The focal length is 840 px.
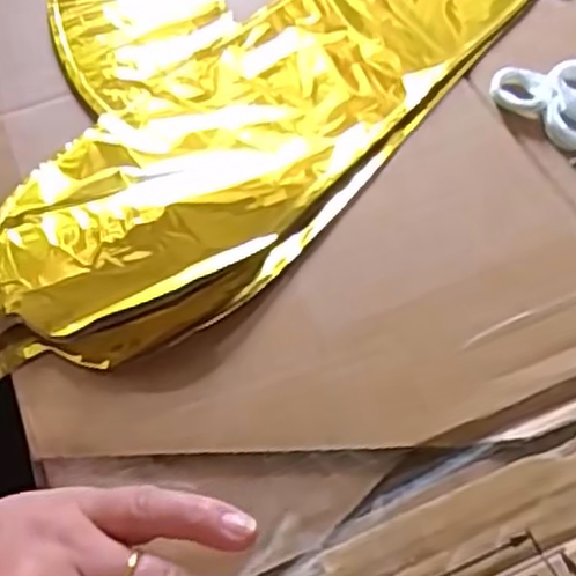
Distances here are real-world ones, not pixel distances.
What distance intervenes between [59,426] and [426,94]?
0.779 ft

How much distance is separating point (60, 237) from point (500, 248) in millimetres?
189

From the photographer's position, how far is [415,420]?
33.4 cm

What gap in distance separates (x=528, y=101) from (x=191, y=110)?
16.4 cm

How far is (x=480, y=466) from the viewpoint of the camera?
1.072 ft

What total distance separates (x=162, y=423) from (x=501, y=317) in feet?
0.469

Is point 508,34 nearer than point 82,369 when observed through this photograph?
No

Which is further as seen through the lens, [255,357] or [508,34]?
[508,34]

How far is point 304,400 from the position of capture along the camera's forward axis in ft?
1.094

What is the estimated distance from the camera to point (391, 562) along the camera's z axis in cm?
30.8

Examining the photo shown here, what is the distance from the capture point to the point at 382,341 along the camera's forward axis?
0.349 metres

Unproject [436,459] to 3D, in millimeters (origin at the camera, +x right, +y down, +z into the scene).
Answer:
(54, 62, 329)

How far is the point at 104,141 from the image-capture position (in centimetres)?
39.6

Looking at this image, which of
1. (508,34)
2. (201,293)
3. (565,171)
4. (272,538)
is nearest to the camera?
(272,538)

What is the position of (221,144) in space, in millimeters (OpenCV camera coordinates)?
(-32, -69, 396)

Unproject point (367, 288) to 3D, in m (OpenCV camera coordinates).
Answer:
(0.032, 0.000, 0.359)

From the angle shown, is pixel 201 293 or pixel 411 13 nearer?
pixel 201 293

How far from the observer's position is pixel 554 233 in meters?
0.383

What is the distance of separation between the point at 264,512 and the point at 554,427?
113mm

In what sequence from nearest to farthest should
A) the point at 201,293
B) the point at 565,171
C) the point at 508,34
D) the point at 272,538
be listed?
the point at 272,538, the point at 201,293, the point at 565,171, the point at 508,34

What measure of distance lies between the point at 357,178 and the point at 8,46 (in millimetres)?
205

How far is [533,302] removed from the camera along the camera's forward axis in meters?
0.361

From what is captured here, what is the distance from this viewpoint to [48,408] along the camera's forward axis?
0.329 meters
